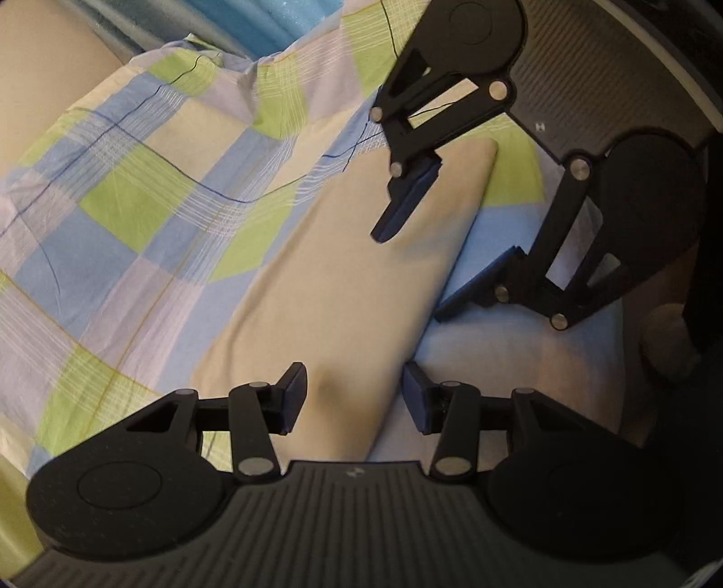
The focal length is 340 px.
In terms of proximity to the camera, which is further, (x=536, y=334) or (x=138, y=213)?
(x=138, y=213)

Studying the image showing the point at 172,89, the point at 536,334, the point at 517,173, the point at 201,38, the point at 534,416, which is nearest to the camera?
the point at 534,416

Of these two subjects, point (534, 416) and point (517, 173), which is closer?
point (534, 416)

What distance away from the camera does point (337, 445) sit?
15.7cm

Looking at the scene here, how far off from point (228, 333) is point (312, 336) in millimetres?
89

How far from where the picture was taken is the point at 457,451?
2.56 inches

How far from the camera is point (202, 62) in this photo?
0.585 meters

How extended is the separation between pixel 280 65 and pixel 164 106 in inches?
9.87

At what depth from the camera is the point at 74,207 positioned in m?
0.394

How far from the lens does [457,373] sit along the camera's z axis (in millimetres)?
156

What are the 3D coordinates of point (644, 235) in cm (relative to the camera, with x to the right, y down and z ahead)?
(10.0, -1.8, 8.5)

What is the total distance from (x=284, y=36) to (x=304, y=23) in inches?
3.27

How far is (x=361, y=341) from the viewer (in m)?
0.188

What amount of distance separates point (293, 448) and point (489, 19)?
0.716 ft

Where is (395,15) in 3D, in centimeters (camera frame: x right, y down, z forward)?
(6.3, -44.2, 41.5)

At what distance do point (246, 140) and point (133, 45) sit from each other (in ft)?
2.047

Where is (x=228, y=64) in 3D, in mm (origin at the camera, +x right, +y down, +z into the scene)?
(-296, -519, 620)

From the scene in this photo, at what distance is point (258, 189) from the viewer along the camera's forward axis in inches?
22.56

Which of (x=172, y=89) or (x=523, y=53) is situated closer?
(x=523, y=53)

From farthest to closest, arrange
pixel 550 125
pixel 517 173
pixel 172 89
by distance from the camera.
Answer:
pixel 172 89
pixel 517 173
pixel 550 125

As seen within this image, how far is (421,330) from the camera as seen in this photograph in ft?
0.583

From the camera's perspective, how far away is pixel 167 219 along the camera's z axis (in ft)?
1.651

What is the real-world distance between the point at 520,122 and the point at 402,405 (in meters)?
0.137
